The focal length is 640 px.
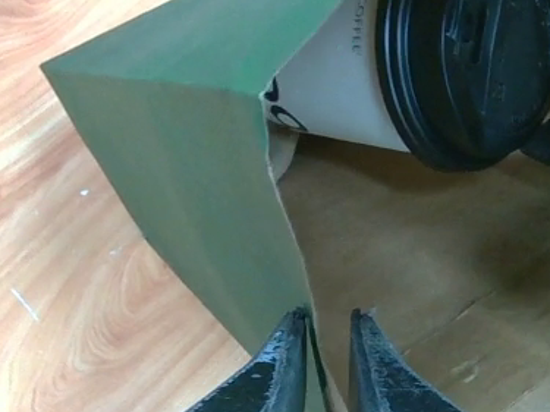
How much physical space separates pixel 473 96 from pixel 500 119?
1.8 centimetres

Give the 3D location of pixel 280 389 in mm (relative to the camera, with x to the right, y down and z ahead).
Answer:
(1, 28, 95)

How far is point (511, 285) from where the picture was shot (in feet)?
0.687

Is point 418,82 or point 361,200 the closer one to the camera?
point 418,82

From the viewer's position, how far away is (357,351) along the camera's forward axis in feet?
0.376

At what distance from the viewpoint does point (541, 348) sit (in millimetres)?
182

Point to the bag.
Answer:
[185, 141]

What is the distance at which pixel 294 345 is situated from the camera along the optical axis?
118 millimetres

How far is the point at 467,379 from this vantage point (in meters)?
0.186

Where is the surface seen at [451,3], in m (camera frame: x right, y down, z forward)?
(0.053, -0.060, 0.190)

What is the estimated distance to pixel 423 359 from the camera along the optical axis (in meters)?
0.201

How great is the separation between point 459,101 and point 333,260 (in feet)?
0.318

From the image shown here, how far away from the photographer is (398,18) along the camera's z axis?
19.5cm

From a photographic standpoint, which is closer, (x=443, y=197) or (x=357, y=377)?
(x=357, y=377)

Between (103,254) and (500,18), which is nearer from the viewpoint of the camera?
(500,18)

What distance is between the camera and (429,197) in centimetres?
27.4

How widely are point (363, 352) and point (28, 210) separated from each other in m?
0.306
